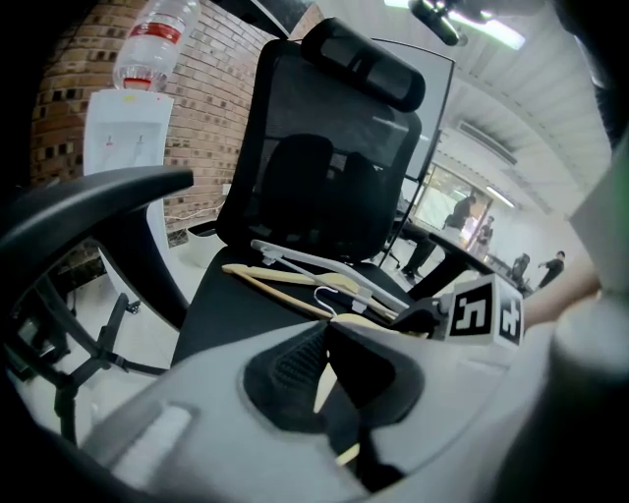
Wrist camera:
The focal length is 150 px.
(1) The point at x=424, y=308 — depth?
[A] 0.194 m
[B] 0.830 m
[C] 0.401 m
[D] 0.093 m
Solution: [A]
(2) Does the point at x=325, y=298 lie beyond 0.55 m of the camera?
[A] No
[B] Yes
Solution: [A]
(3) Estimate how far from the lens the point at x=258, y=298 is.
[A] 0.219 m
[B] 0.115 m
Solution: [A]
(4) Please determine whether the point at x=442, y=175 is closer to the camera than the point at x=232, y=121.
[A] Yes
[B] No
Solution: [B]
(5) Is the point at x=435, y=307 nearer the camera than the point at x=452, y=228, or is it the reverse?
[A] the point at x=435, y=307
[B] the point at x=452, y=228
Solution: [A]
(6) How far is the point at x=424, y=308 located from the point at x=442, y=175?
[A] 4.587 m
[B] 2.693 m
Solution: [A]
